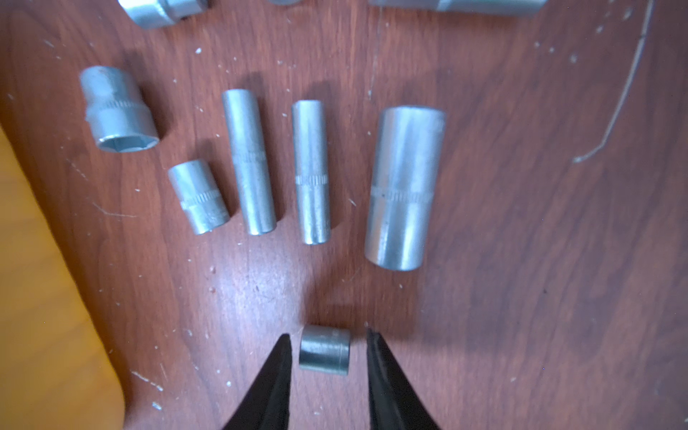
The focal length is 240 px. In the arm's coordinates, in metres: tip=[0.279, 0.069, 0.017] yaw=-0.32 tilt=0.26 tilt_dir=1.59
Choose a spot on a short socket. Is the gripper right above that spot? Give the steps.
Short socket: at (325, 350)
Where the gripper would land: (335, 349)
Error right in the picture ≈ -0.004 m
Error up in the picture ≈ -0.001 m
Picture right, in the arm's axes = (cos(yaw), sin(yaw)) = (cos(-0.32), sin(-0.32)) = (0.949, -0.315)
Picture up, in the arm's axes = (-sin(yaw), cos(yaw)) = (0.315, 0.949)
Move = error right × picture right + error up × picture up = -0.004 × (0.949, -0.315) + (-0.001) × (0.315, 0.949) = (-0.004, 0.000) m
New position = tip + move = (0.279, 0.069) + (-0.004, 0.000) = (0.275, 0.069) m
Length of the move = √((-0.004)² + 0.000²) = 0.004 m
Lined up (within 0.02 m)? 0.004 < 0.02, so yes
